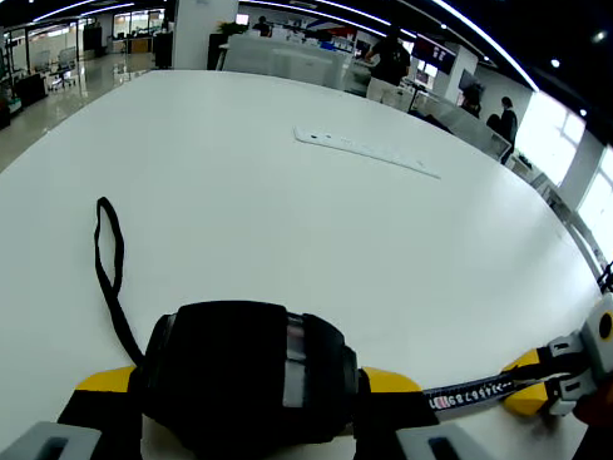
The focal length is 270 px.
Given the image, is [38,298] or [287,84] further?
[287,84]

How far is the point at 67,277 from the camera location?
0.132 meters

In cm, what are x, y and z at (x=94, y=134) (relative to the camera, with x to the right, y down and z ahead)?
(-31.4, -15.9, 29.1)

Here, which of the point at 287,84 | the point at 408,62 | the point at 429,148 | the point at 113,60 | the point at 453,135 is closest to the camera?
the point at 429,148

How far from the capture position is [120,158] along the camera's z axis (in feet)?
0.836

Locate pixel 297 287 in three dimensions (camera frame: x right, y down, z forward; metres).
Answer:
(-0.006, 0.042, 0.190)

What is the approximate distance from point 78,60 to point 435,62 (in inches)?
243.98

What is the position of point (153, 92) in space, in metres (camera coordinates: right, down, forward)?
(-0.339, -0.337, 0.485)

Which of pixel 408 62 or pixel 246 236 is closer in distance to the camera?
pixel 246 236

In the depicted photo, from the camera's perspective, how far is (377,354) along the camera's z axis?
167 millimetres

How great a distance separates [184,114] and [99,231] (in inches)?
11.93

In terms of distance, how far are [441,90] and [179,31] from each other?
445.5 cm

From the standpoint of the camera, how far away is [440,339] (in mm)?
191

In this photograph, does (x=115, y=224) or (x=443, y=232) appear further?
(x=443, y=232)

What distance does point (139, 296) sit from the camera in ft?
0.478

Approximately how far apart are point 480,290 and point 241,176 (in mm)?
307

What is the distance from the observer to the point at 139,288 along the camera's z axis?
0.491ft

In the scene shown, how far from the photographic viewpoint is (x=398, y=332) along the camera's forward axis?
18.5cm

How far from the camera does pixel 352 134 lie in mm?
501

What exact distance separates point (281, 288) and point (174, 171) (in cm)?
18.1

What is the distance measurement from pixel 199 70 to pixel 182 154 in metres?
0.691

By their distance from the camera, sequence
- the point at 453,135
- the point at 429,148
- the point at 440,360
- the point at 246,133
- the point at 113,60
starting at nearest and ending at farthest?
the point at 440,360 → the point at 246,133 → the point at 429,148 → the point at 453,135 → the point at 113,60

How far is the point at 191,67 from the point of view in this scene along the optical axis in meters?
3.834
